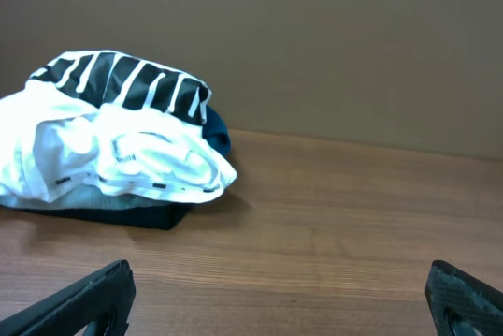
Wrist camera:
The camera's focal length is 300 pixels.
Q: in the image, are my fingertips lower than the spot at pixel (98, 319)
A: no
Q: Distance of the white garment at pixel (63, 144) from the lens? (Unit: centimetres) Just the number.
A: 28.4
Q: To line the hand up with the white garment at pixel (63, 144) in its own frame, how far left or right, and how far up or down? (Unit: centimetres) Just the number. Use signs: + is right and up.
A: [-20.8, -3.3]
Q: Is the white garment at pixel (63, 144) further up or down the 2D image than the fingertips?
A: up
